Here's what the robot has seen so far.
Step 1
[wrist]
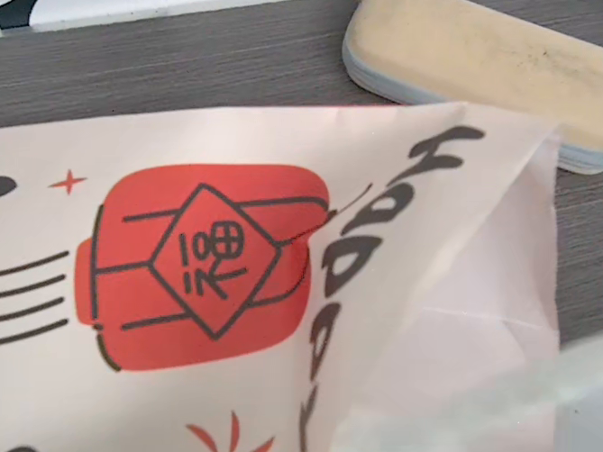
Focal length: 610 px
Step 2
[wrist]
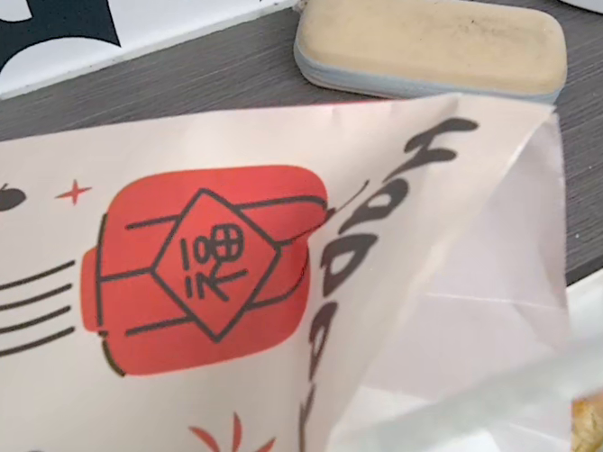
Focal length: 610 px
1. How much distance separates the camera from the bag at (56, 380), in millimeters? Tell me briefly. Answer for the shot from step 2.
Close to 144 mm.
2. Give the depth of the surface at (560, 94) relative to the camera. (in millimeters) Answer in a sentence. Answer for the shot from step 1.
I'd estimate 343 mm.
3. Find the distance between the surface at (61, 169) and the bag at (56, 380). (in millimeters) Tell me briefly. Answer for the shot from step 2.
Straight line: 65 mm.
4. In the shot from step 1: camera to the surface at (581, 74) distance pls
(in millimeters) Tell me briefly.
Close to 347 mm.
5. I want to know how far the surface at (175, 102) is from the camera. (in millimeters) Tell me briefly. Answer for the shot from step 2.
Estimated at 418 mm.
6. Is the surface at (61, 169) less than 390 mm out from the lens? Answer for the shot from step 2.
Yes
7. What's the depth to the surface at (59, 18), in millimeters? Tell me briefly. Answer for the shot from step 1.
About 435 mm from the camera.
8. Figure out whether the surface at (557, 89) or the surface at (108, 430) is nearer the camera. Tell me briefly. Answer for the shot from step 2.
Closer: the surface at (108, 430)
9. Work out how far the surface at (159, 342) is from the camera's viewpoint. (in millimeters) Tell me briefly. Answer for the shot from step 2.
About 141 mm from the camera.
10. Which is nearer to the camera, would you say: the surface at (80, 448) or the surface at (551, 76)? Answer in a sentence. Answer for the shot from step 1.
The surface at (80, 448) sits closer.
